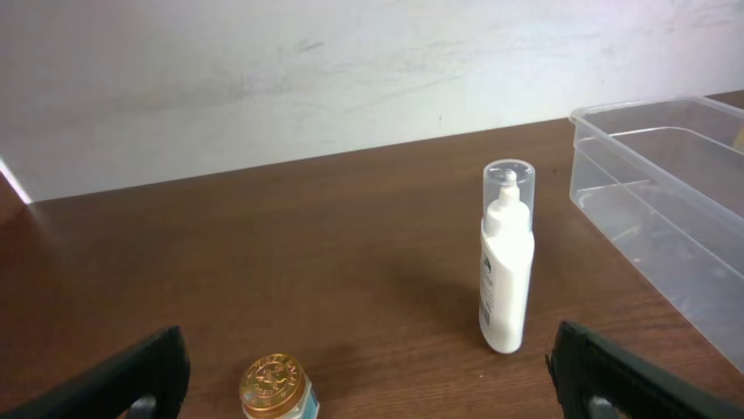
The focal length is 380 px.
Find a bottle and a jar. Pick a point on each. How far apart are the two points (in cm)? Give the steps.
Bottle: pixel (507, 240), depth ≈ 22.6 cm
Jar: pixel (277, 395), depth ≈ 21.7 cm
Gap in the image plane ≈ 16.2 cm
Depth gap = 22.6 - 21.7 = 0.9 cm
Distance = √(gap in the image plane² + depth gap²) = √(16.2² + 0.9²) = 16.2 cm
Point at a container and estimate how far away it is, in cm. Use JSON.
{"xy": [657, 175], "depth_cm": 27.3}
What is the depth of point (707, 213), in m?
0.236
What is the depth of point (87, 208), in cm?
58.5
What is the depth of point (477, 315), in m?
0.310
